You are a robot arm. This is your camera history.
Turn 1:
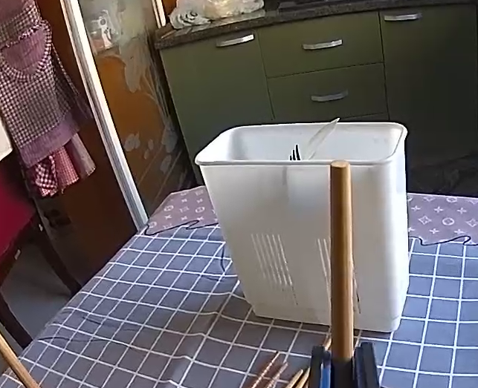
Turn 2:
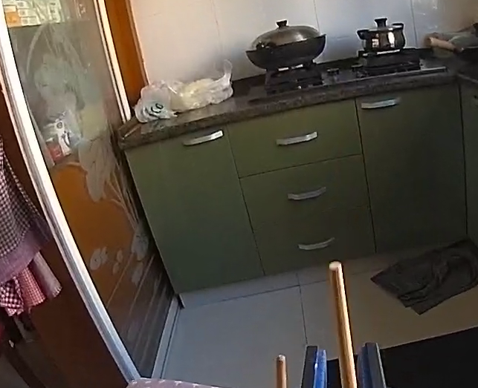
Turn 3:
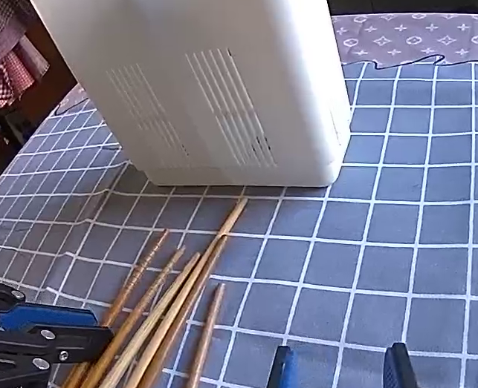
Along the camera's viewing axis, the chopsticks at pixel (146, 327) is 0.2 m out.
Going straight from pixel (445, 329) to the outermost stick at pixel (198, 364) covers 0.1 m.
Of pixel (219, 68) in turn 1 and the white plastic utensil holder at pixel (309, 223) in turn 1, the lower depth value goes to the white plastic utensil holder at pixel (309, 223) in turn 1.
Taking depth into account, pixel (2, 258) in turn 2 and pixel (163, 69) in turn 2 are 1.2 m apart.
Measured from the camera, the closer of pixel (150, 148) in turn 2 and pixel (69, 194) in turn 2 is pixel (69, 194) in turn 2.
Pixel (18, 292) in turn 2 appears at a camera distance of 1.3 m.
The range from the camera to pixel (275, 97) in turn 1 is 1.8 m.
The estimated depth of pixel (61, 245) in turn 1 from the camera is 1.8 m.
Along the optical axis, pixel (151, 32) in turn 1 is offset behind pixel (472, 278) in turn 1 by 1.5 m.
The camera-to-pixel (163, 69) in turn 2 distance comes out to 2.1 m.
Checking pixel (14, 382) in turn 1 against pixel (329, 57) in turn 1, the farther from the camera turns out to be pixel (329, 57) in turn 1.
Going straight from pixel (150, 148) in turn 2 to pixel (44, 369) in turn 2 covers 1.1 m.
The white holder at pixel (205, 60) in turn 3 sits 0.2 m from the camera.
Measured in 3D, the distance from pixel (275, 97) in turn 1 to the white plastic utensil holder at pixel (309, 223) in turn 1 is 1.6 m.
